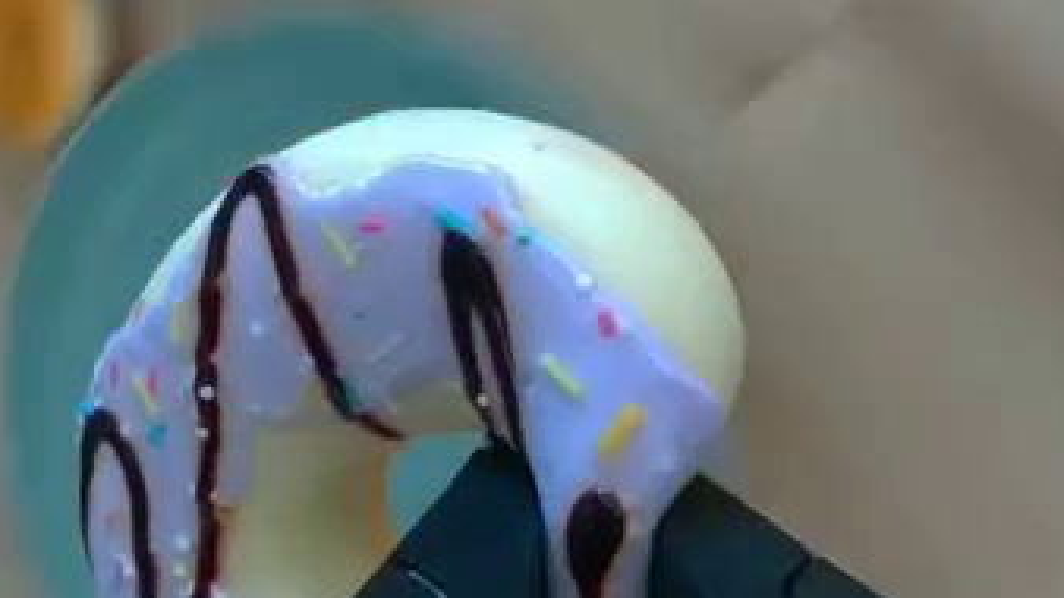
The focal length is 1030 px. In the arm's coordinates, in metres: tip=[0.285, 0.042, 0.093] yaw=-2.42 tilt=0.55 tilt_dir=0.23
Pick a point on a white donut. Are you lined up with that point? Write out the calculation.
White donut: pixel (445, 234)
Where the gripper would land: (801, 359)
Offset right in the image ≈ -0.008 m
Offset up in the image ≈ 0.027 m
Image right, in the arm's axes = (cos(yaw), sin(yaw)) = (cos(-2.42), sin(-2.42)) = (-0.751, -0.661)
Image up, in the arm's axes = (-sin(yaw), cos(yaw)) = (0.661, -0.751)
Move = offset right * image right + offset up * image up = -0.008 * (-0.751, -0.661) + 0.027 * (0.661, -0.751) = (0.024, -0.015) m
Target = tip + move = (0.285, 0.042) + (0.024, -0.015) = (0.309, 0.027) m
Length of the move = sqrt(0.024^2 + (-0.015)^2) = 0.028 m
Lined up (within 0.02 m)? 0.028 >= 0.02, so no
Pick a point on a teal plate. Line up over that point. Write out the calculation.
Teal plate: pixel (284, 77)
Where the gripper would land: (801, 359)
Offset right in the image ≈ -0.114 m
Offset up in the image ≈ 0.059 m
Image right, in the arm's axes = (cos(yaw), sin(yaw)) = (cos(-2.42), sin(-2.42)) = (-0.751, -0.661)
Image up, in the arm's axes = (-sin(yaw), cos(yaw)) = (0.661, -0.751)
Move = offset right * image right + offset up * image up = -0.114 * (-0.751, -0.661) + 0.059 * (0.661, -0.751) = (0.125, 0.031) m
Target = tip + move = (0.285, 0.042) + (0.125, 0.031) = (0.410, 0.073) m
Length of the move = sqrt(0.125^2 + 0.031^2) = 0.129 m
Lined up before moving (within 0.02 m)? 0.129 >= 0.02, so no
